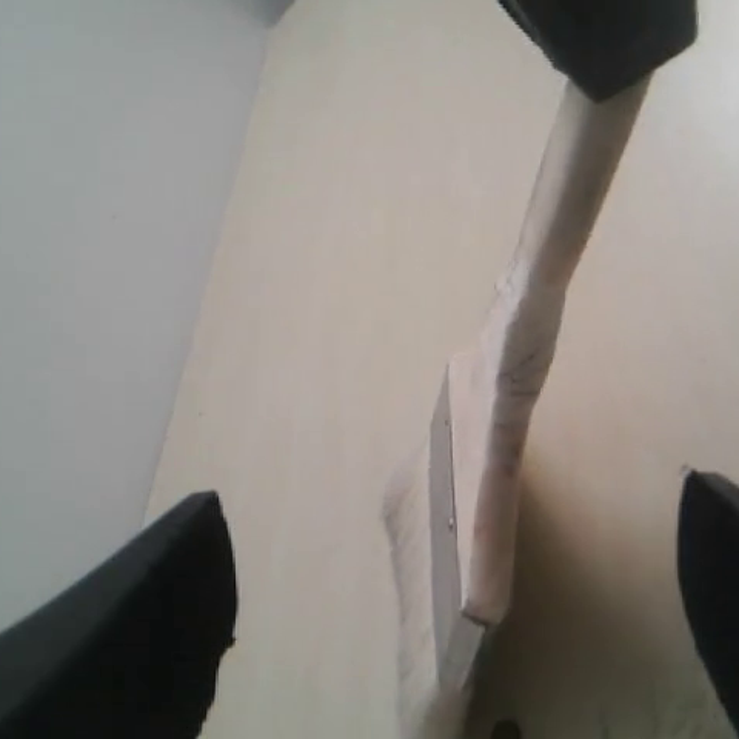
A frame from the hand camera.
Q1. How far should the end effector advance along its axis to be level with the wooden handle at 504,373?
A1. ~5 centimeters

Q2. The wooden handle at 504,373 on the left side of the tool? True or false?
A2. False

